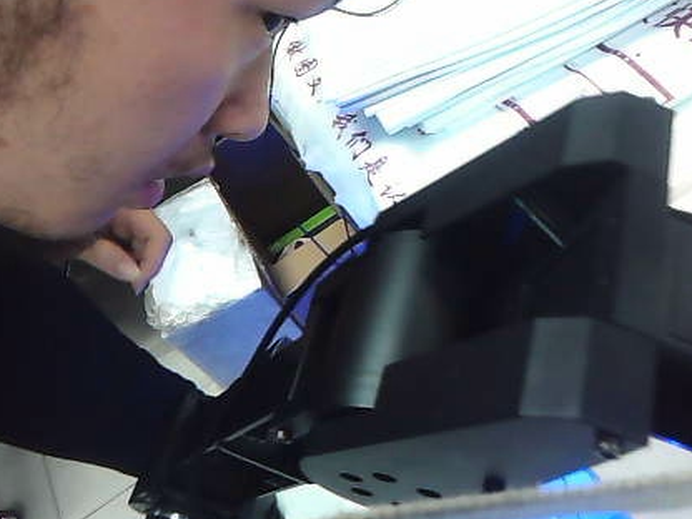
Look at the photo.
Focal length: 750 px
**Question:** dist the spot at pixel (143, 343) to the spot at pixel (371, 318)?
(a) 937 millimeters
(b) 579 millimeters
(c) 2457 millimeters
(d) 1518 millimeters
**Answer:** d

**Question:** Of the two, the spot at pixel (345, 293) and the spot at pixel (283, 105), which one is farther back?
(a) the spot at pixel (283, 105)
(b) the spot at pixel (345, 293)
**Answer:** a

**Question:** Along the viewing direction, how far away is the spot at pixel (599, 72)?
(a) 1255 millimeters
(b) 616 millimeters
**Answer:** b

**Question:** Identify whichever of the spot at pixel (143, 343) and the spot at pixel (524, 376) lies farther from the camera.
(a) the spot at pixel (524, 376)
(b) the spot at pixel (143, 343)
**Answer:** b

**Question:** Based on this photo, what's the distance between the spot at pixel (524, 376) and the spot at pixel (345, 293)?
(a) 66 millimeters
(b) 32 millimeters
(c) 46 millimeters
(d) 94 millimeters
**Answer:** d

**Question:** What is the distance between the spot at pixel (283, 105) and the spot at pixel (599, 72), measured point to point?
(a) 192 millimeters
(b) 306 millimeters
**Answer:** b

